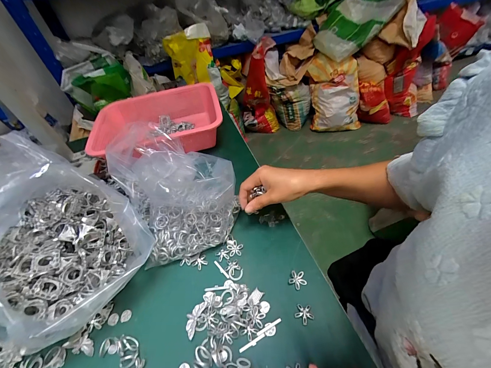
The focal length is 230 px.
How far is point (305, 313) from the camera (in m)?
0.317
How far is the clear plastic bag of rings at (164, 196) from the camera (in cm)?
41.6
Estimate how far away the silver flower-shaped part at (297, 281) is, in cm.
34.8
